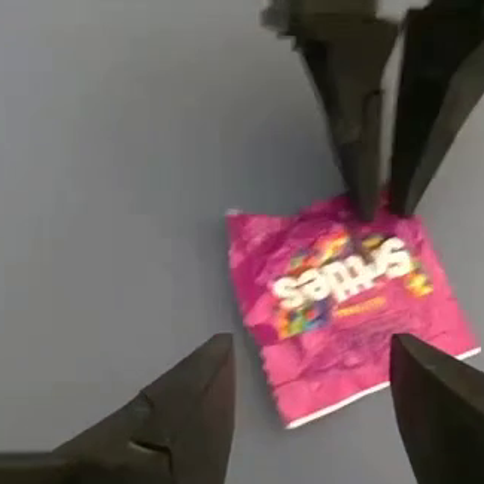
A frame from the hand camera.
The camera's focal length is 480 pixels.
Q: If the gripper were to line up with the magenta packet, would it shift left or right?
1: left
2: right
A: 2
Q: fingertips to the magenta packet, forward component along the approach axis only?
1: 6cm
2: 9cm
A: 1
